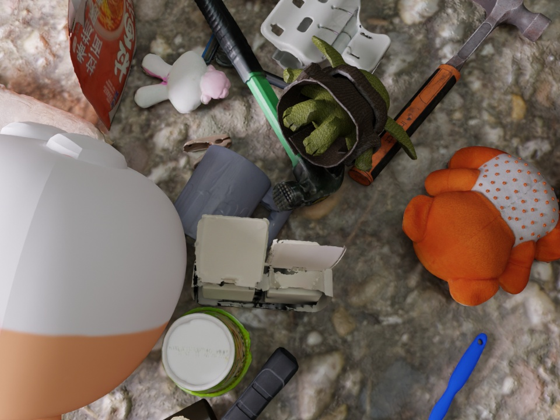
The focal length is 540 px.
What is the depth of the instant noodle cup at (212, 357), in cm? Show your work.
Edge pixels: (161, 353), (251, 353)
Real size: about 9.2 cm
Size in pixels = 251 - 161 = 90 px
Depth = focal length * real size / size in pixels = 540 * 9.2 / 90 = 55.2 cm
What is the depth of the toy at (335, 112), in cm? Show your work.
Edge pixels: (284, 69), (415, 159)
Real size: about 17.1 cm
Size in pixels = sqrt((415 - 284)^2 + (159 - 69)^2) = 159 px
Depth = focal length * real size / size in pixels = 540 * 17.1 / 159 = 58.1 cm
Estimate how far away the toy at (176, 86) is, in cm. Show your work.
Edge pixels: (136, 91), (229, 90)
Real size: about 11.5 cm
Size in pixels = sqrt((229 - 136)^2 + (91 - 90)^2) = 93 px
Depth = focal length * real size / size in pixels = 540 * 11.5 / 93 = 66.8 cm
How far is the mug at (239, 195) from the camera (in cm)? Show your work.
Edge pixels: (188, 180), (278, 233)
Real size: about 11.8 cm
Size in pixels = sqrt((278 - 188)^2 + (233 - 180)^2) = 104 px
Depth = focal length * real size / size in pixels = 540 * 11.8 / 104 = 61.3 cm
